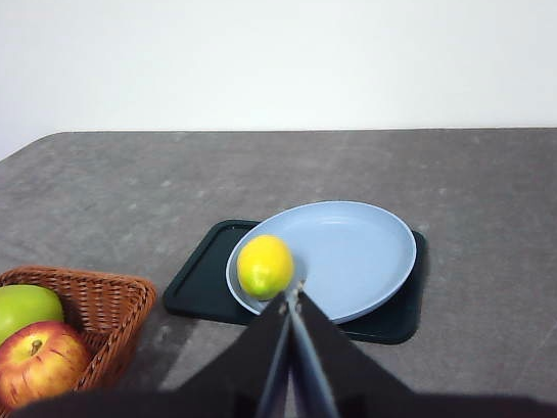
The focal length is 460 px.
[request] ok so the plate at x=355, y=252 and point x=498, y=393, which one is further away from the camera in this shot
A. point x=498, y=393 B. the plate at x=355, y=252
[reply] B
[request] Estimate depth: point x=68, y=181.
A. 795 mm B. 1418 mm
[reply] A
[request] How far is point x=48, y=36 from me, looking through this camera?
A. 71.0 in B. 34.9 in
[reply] B
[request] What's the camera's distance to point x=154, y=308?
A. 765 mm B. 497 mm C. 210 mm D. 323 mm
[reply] B
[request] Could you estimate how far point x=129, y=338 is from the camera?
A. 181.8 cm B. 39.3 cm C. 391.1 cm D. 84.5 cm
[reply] B
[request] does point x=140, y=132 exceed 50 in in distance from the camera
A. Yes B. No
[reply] B
